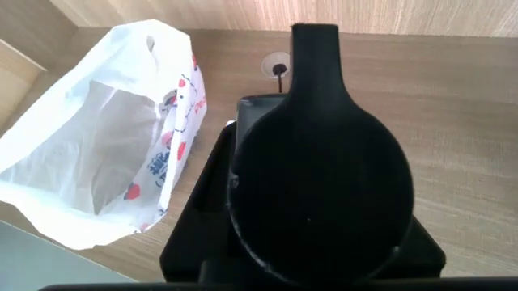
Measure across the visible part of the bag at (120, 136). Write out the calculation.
Actual size ≈ 31.2 cm
Edges: (34, 226), (195, 59)
Size in pixels = √((195 − 34)² + (226 − 59)²) = 232 px
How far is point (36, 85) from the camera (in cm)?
63.4
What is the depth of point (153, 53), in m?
0.409
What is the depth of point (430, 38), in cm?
40.8
